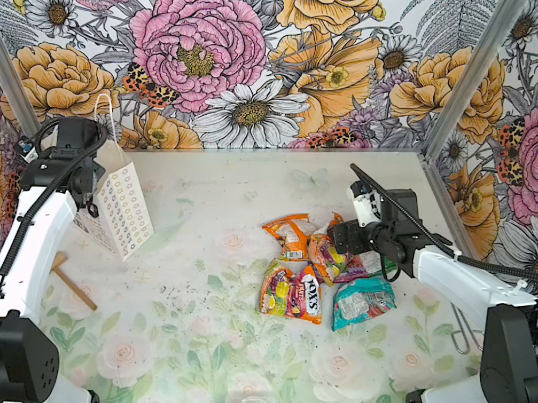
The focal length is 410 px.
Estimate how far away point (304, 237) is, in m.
0.973
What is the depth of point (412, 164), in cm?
123.4
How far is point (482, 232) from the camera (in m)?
1.049
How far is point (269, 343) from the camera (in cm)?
87.3
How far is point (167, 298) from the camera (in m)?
0.936
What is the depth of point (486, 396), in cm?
48.3
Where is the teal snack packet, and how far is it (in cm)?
(357, 300), 86.5 cm
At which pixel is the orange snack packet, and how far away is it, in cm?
(294, 232), 98.0 cm
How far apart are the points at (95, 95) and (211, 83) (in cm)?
32.3
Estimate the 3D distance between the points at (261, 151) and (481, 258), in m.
0.665
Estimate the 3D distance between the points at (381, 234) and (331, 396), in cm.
34.0
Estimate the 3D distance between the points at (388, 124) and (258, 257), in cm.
58.1
